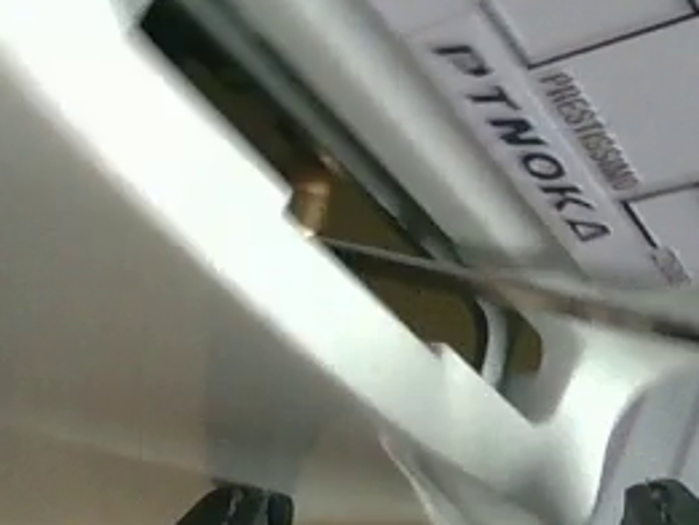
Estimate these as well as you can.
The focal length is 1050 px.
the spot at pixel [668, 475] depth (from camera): 11 in
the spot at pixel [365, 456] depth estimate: 3 in
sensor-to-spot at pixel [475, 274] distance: 4 in
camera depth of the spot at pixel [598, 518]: 10 in
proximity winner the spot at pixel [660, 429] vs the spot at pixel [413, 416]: The spot at pixel [413, 416]
